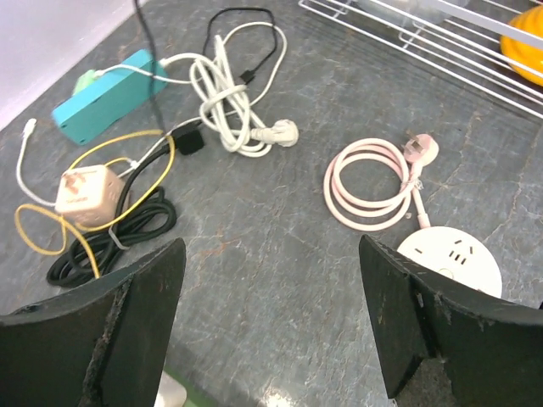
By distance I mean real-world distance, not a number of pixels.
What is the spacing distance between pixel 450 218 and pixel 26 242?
524 millimetres

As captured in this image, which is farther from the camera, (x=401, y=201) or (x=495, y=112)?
(x=495, y=112)

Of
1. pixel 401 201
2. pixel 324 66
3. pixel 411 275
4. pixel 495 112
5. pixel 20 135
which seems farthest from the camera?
pixel 20 135

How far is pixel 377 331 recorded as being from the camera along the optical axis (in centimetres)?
12.5

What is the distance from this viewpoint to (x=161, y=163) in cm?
44.4

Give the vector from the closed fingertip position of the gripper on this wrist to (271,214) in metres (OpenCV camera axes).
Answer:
(-0.004, -0.006, 0.247)

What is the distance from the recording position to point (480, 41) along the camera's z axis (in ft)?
1.456

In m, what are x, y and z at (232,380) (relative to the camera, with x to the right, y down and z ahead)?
(-0.044, 0.180, 0.338)

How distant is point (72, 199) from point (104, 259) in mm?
76

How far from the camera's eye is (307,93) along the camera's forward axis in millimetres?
452

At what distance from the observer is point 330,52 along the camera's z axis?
0.474 m

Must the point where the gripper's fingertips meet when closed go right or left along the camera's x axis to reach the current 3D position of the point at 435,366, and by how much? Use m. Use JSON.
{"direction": "right", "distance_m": 0.040}

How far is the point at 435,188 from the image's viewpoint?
38.1 cm

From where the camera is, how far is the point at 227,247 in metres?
0.390

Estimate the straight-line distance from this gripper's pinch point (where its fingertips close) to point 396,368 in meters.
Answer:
0.068

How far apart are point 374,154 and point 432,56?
0.175m

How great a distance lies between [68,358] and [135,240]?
343 millimetres

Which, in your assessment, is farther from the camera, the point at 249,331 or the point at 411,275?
the point at 249,331

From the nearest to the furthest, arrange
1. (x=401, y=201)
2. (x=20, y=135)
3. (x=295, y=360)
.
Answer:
(x=295, y=360) → (x=401, y=201) → (x=20, y=135)

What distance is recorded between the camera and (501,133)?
1.292 ft

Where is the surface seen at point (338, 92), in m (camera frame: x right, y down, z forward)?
(0.084, -0.151, 0.446)

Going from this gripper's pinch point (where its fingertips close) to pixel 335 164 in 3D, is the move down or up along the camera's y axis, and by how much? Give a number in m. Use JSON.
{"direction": "up", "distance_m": 0.066}

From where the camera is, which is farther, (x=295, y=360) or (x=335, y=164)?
(x=335, y=164)

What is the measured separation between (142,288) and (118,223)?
0.316 meters

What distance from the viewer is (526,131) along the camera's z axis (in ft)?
1.281

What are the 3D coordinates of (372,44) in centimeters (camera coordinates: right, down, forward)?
(13.7, -22.7, 46.8)

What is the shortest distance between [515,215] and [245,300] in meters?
0.308
